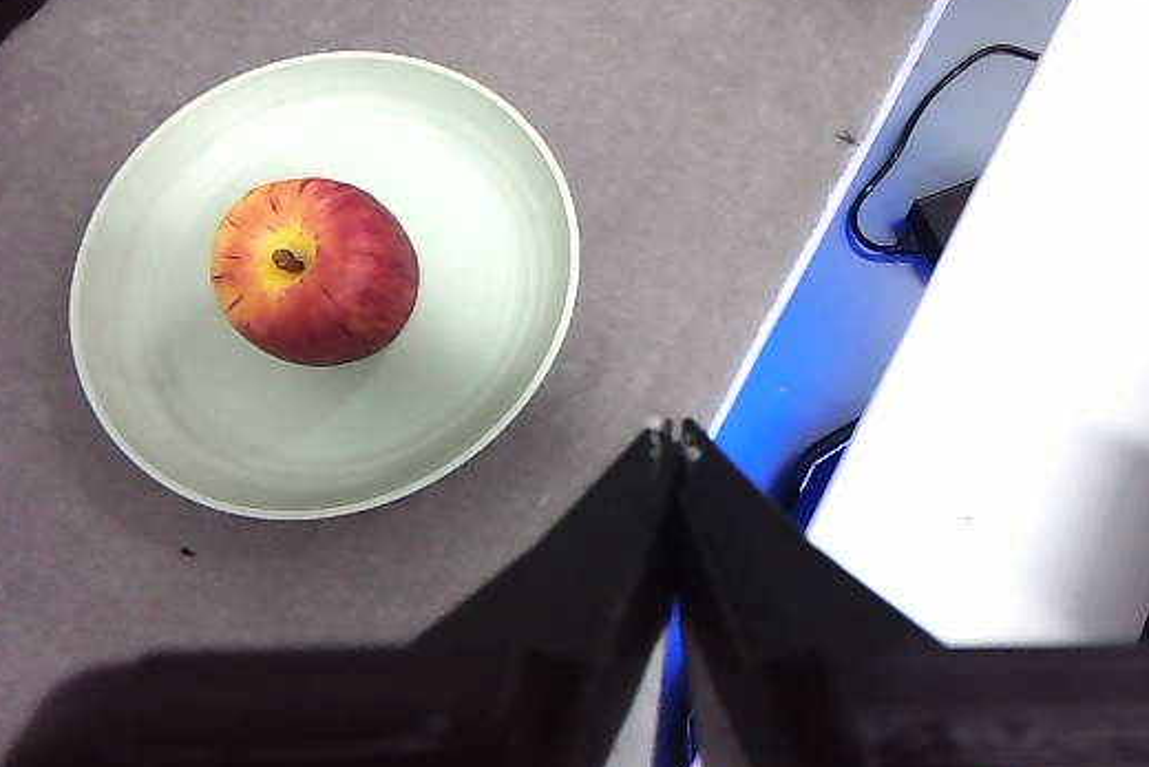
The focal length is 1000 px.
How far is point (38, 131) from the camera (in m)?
0.454
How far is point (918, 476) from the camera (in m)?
0.396
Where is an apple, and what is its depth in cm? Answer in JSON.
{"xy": [314, 270], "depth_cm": 37.0}
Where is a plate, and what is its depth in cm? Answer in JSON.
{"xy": [460, 295], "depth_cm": 41.7}
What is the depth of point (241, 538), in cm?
38.7
